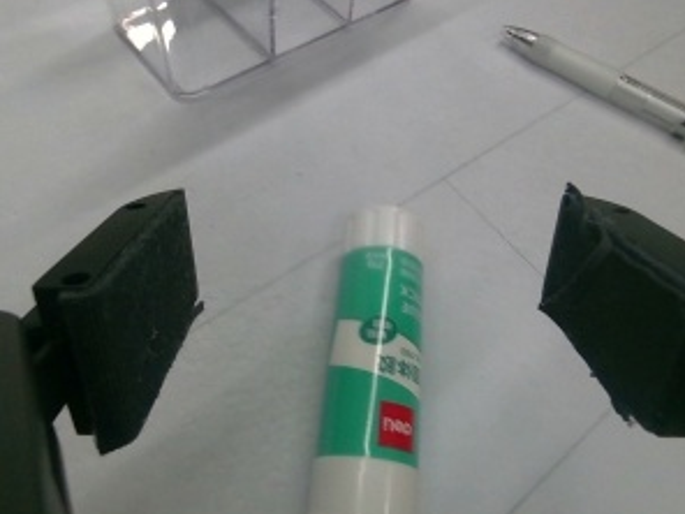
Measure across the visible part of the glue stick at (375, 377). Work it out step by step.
Real size ≈ 2.3 cm
Opposite edges: (327, 376), (417, 379)
Size in the image = √((417 - 327)² + (379 - 376)²) = 90 px
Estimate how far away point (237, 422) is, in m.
0.138
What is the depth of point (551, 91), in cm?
21.5
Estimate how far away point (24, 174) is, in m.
0.170
